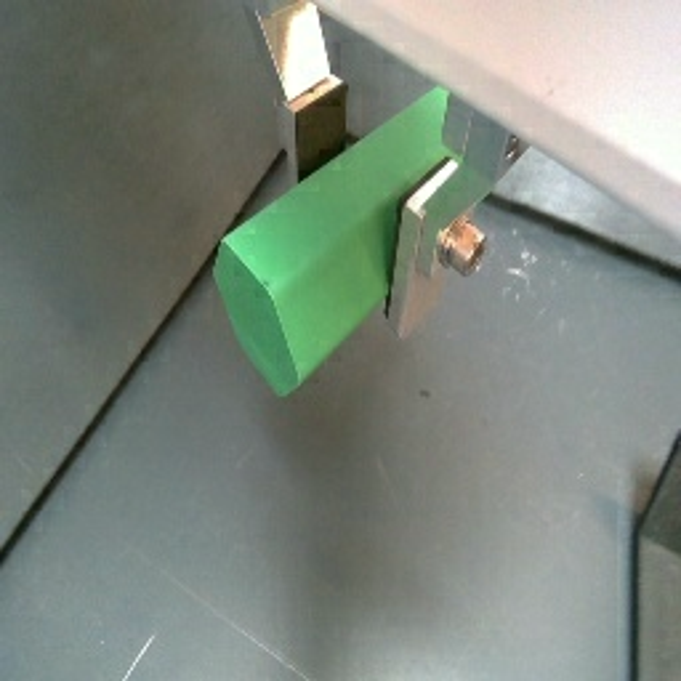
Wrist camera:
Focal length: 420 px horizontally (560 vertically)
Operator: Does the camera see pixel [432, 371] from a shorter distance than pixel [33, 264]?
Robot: no
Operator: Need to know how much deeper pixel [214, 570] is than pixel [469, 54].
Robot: ~113 millimeters
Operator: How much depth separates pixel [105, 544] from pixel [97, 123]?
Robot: ~28 millimeters
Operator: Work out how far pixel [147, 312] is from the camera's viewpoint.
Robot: ~223 millimeters
